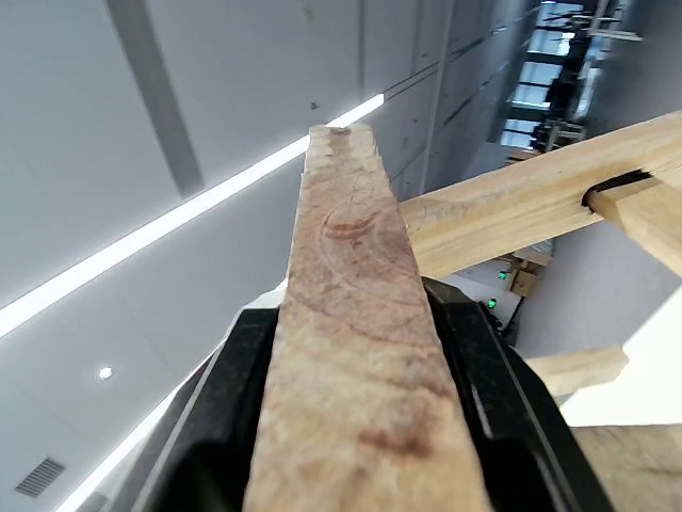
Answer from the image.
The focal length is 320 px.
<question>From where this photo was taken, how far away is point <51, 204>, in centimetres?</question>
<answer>The camera is 124.2 cm from point <51, 204>.</answer>
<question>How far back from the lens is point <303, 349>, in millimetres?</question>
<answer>Somewhere near 65 mm.</answer>
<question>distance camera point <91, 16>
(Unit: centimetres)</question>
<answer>Roughly 113.9 cm from the viewpoint.</answer>
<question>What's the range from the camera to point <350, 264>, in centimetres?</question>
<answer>About 7.7 cm.</answer>
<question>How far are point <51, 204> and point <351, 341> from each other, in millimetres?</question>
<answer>Straight line: 1669 mm.</answer>
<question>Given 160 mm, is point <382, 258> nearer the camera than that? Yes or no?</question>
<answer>Yes</answer>
